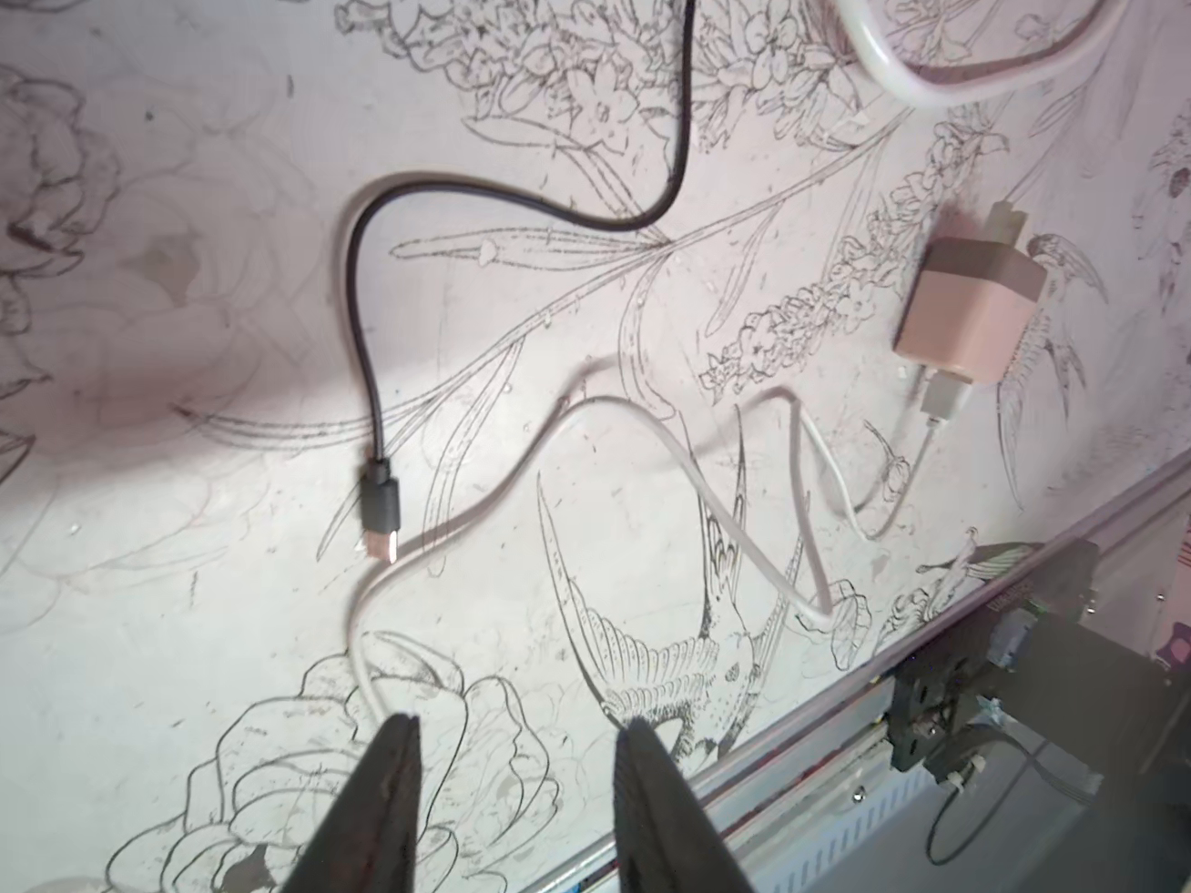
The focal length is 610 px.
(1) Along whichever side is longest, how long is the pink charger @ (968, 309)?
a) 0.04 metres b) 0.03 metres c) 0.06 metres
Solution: c) 0.06 metres
